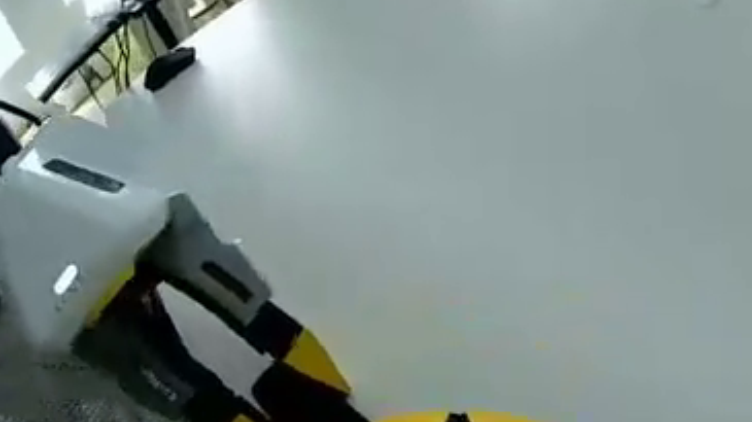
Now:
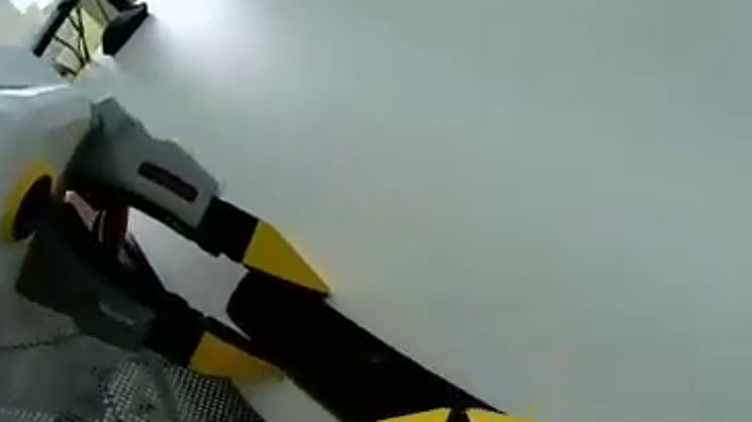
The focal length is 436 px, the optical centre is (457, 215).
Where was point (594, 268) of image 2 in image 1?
[579, 399]
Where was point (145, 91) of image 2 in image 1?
[177, 134]
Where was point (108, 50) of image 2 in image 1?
[149, 84]
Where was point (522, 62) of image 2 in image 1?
[543, 202]
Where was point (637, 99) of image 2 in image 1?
[640, 251]
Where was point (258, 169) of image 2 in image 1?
[287, 253]
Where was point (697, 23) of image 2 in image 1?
[706, 180]
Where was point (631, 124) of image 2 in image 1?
[631, 274]
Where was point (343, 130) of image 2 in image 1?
[372, 235]
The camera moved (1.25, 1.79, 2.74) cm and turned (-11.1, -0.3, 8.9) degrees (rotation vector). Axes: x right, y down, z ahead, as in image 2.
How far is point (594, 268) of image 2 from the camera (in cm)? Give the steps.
In image 1: (579, 399)
Lens distortion: too large to triangulate
Estimated depth ~ 17.4 cm
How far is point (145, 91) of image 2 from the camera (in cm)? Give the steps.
In image 1: (177, 134)
Lens distortion: too large to triangulate
Estimated depth ~ 37.0 cm
